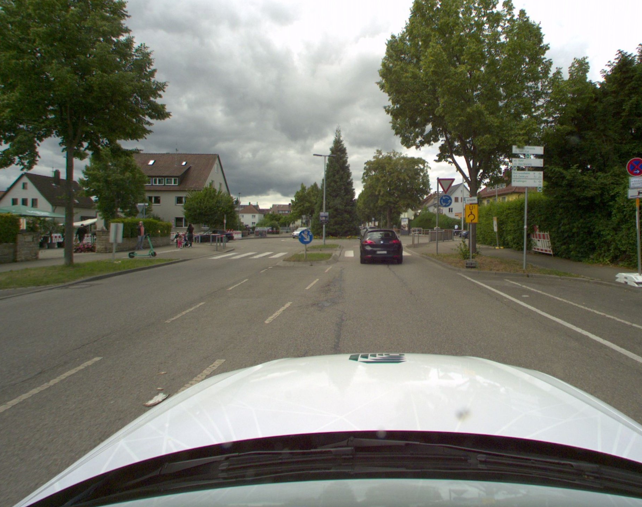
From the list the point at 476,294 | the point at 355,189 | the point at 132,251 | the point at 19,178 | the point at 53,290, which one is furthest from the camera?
the point at 19,178

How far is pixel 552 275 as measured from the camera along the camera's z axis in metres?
8.76

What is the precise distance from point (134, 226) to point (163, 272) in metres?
13.3

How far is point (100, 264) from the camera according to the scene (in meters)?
14.5

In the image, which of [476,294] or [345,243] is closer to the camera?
[476,294]

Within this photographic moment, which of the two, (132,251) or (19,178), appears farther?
(19,178)

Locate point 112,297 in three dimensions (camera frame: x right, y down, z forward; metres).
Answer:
(-4.54, 0.93, 8.54)

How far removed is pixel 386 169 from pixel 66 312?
56225 mm

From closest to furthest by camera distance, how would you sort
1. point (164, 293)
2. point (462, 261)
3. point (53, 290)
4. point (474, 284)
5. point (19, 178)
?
point (474, 284) → point (164, 293) → point (53, 290) → point (462, 261) → point (19, 178)

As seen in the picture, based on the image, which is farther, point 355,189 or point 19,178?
point 19,178

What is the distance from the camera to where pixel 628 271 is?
8.75 metres

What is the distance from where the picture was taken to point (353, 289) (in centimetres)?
828

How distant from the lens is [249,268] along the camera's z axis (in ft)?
43.2

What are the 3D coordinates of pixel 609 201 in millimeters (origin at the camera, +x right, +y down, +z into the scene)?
(9394, -1636, 9639)

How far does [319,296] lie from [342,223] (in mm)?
29690

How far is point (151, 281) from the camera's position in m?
10.9

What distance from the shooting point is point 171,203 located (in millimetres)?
51101

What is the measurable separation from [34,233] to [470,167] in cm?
1932

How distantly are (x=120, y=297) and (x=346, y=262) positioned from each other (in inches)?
316

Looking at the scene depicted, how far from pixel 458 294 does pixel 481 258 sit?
6.06 metres

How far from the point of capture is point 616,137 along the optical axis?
388 inches

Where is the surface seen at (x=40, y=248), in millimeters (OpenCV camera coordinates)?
(-12739, -330, 17992)

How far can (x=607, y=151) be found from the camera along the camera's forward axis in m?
9.67
